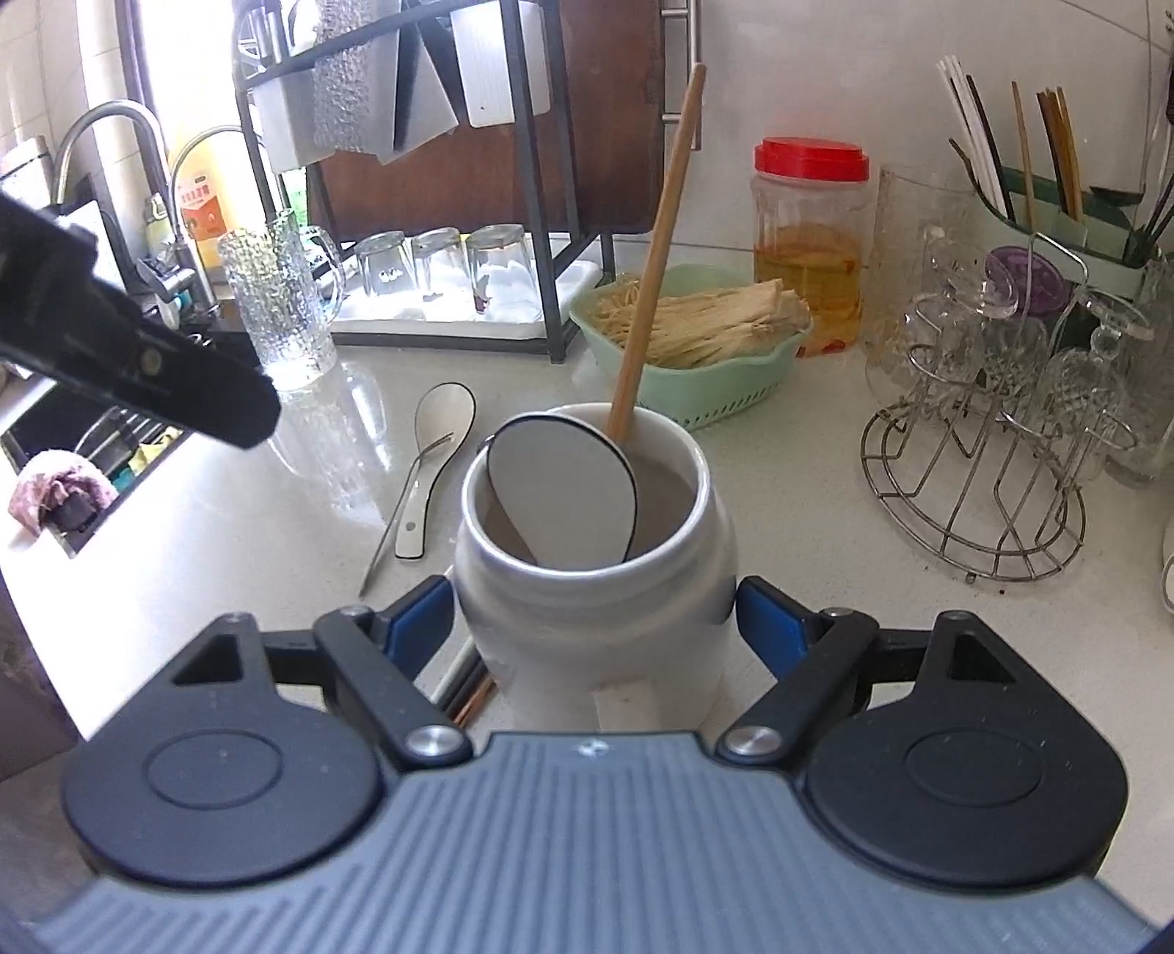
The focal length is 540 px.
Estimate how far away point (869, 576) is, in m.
0.25
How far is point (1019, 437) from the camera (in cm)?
29.1
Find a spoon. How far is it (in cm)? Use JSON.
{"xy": [446, 409], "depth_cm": 36.9}
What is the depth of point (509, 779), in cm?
4.9
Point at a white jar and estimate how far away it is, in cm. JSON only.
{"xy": [625, 647], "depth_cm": 11.2}
